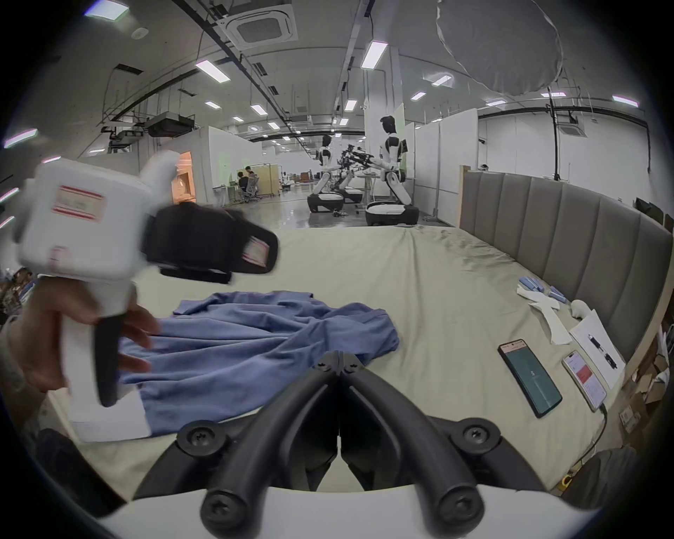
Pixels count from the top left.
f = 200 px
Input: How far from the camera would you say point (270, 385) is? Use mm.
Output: 232mm.
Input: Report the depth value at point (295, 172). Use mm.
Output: 7556mm.
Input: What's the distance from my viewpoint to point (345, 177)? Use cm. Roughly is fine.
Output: 494cm.
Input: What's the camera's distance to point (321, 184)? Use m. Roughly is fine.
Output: 3.80m.
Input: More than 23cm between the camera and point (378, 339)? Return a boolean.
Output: True
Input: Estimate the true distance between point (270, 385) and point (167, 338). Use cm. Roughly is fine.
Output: 24cm.
